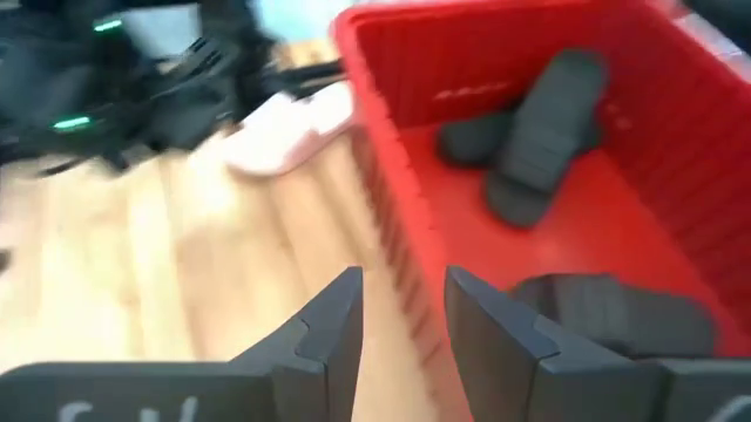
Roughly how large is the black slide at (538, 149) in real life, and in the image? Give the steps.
Real span ≈ 24.9 cm
Edge pixels: (505, 220), (585, 52)
Span in the image = √((585 − 505)² + (220 − 52)²) = 186 px
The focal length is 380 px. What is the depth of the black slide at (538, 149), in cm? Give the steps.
Depth = focal length × real span / span in the image = 380 × 24.9 / 186 = 50.9 cm
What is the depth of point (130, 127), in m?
0.357
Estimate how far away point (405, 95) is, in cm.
56.3
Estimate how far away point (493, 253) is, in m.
0.507
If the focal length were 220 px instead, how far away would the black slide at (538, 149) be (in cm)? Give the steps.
Depth = focal length × real span / span in the image = 220 × 24.9 / 186 = 29.5 cm
